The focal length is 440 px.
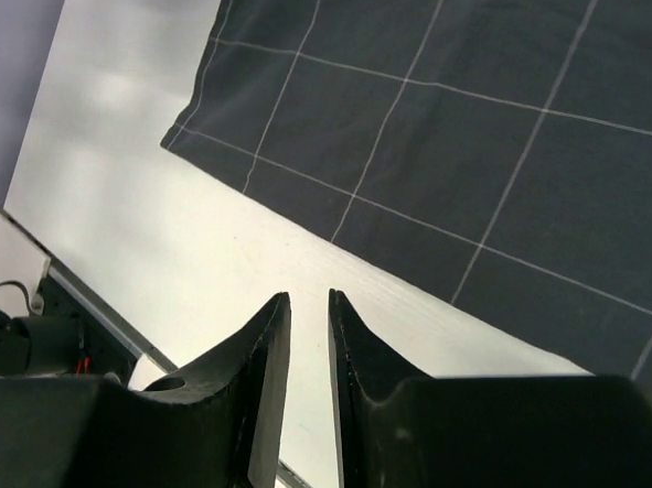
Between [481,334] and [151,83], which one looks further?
[151,83]

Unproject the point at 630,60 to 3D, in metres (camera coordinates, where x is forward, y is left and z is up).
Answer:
(0.231, -0.162, 0.098)

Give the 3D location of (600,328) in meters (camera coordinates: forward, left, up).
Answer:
(0.232, -0.147, -0.045)

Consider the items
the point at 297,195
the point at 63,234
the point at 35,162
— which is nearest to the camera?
the point at 297,195

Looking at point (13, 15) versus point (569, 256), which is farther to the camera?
point (13, 15)

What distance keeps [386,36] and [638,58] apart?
0.154 meters

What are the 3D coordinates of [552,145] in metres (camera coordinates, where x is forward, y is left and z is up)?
(0.249, -0.130, 0.056)

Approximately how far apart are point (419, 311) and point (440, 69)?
6.25 inches

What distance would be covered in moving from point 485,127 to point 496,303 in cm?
10.8

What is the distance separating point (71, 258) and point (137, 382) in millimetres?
181

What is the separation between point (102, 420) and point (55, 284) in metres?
0.555

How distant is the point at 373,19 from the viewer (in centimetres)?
31.4

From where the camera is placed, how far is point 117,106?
46.9 cm

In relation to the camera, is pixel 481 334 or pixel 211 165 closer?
pixel 481 334

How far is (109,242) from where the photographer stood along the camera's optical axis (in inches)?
18.04

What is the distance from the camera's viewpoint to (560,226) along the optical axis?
0.245 meters

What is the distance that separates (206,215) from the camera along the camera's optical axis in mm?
387

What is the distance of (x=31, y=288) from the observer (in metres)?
0.523

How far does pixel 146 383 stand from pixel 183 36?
0.335 meters

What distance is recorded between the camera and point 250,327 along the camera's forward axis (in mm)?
109

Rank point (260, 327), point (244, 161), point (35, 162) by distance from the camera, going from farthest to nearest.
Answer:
point (35, 162), point (244, 161), point (260, 327)

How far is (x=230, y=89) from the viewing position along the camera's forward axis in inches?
15.08

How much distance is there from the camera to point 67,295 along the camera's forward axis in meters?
0.484
